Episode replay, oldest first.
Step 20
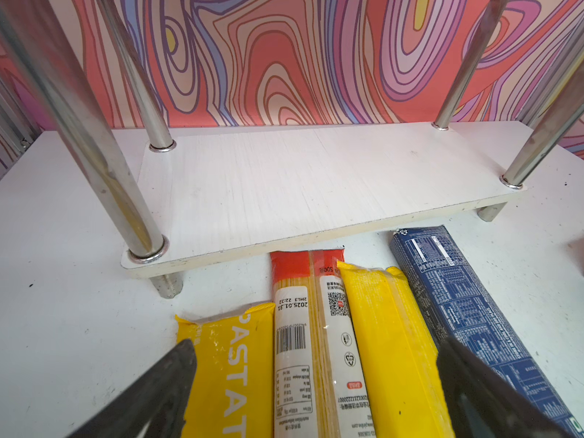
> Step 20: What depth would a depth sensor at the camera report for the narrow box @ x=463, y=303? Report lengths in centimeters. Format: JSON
{"answer_cm": 23}
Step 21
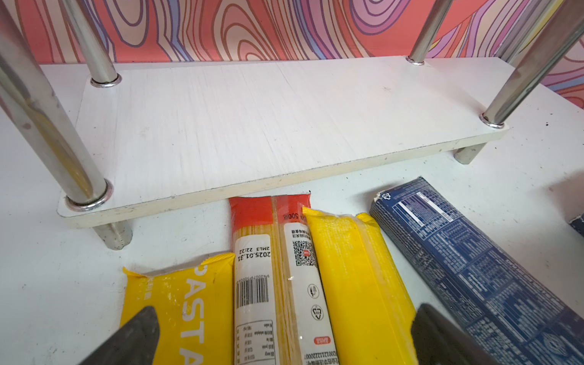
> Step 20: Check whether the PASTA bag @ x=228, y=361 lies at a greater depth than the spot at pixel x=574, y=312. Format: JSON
{"answer": false}
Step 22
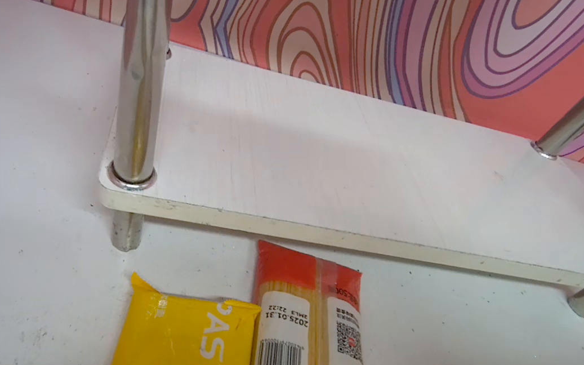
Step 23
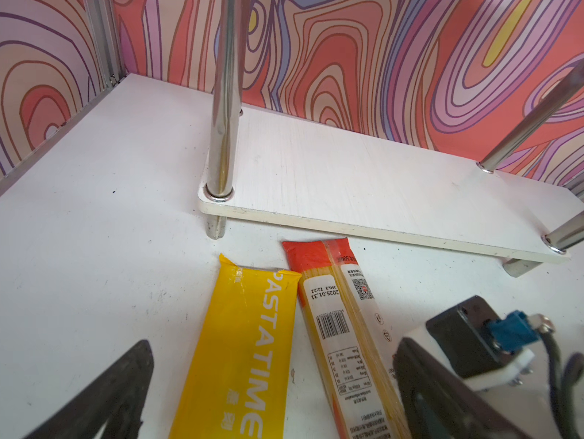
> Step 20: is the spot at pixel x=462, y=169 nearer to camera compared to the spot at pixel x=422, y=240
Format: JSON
{"answer": false}
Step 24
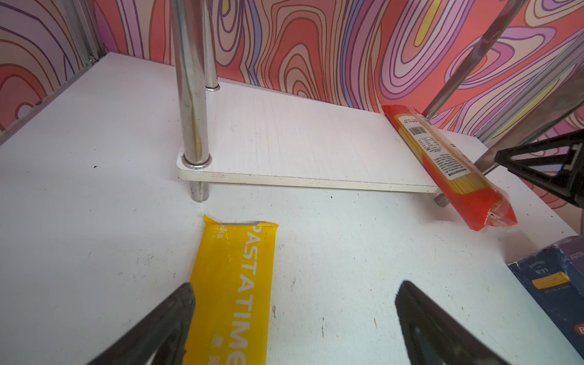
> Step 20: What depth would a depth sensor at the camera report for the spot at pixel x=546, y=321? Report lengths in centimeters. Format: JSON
{"answer_cm": 26}
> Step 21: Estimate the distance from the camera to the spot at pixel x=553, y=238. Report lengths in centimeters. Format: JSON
{"answer_cm": 33}
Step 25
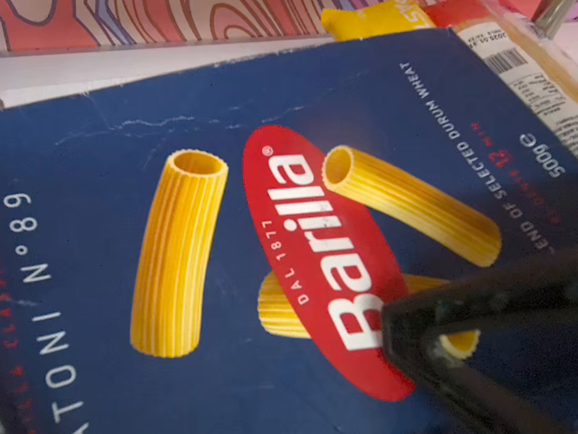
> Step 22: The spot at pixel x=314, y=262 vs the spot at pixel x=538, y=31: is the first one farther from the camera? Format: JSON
{"answer": false}
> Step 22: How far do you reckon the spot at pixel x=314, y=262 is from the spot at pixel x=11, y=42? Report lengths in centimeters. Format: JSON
{"answer_cm": 39}
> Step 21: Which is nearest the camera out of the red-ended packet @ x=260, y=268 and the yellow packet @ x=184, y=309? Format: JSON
{"answer": "yellow packet"}
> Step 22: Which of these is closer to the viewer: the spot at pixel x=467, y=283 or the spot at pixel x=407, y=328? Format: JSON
{"answer": "spot at pixel x=407, y=328"}
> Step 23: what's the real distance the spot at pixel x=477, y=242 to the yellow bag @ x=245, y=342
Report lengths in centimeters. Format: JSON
{"answer_cm": 30}
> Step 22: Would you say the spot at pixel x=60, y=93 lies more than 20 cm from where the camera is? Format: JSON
{"answer": true}
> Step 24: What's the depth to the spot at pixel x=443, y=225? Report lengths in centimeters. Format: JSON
{"answer_cm": 38}
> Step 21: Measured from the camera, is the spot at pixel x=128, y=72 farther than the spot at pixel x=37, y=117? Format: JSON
{"answer": true}
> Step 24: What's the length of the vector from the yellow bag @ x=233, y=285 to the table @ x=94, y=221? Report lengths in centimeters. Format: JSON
{"answer_cm": 17}
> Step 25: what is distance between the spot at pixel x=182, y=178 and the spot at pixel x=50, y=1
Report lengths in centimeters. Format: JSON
{"answer_cm": 44}
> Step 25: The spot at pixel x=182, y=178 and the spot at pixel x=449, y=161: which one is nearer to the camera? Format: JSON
{"answer": "spot at pixel x=182, y=178"}
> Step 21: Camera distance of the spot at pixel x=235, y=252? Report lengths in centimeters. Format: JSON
{"answer_cm": 23}
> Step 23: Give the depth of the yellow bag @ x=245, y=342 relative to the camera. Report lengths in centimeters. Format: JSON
{"answer_cm": 21}
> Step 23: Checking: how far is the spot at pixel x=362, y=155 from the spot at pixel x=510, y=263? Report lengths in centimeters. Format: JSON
{"answer_cm": 28}
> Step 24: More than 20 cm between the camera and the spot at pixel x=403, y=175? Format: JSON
{"answer": true}
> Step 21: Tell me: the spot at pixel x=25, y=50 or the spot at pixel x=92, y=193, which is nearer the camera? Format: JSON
{"answer": "spot at pixel x=25, y=50"}
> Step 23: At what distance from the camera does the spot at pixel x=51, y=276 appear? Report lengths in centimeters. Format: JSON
{"answer_cm": 21}
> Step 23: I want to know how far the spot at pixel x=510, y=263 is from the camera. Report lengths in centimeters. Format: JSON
{"answer_cm": 41}
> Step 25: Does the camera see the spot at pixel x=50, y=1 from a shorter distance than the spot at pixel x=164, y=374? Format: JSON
{"answer": false}
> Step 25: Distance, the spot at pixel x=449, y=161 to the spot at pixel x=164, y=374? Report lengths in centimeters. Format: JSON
{"answer_cm": 11}
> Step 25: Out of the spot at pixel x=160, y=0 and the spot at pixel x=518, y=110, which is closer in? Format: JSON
{"answer": "spot at pixel x=518, y=110"}
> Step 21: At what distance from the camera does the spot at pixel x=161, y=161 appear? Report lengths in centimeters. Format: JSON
{"answer_cm": 23}
